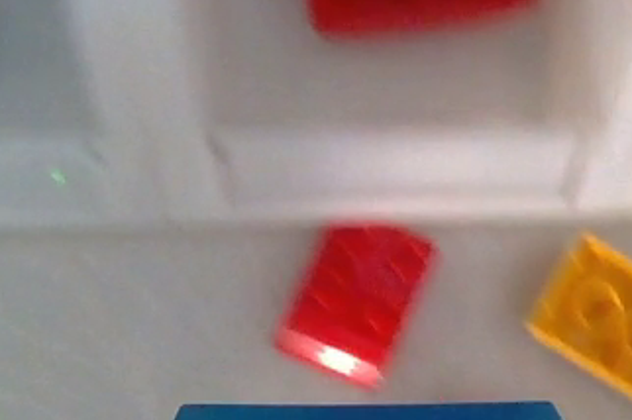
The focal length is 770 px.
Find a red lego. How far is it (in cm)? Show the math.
Position in the image: (344, 320)
Opposite edges: (324, 369), (387, 225)
Span in the image = √((387 − 324)² + (369 − 225)²) = 157 px
Actual span ≈ 4.5 cm
Depth = focal length × actual span / span in the image = 770 × 4.5 / 157 = 22.1 cm
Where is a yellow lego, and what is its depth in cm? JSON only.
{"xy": [605, 315], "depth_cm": 22.0}
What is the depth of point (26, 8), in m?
0.225
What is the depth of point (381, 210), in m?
0.203
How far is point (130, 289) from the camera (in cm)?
22.9
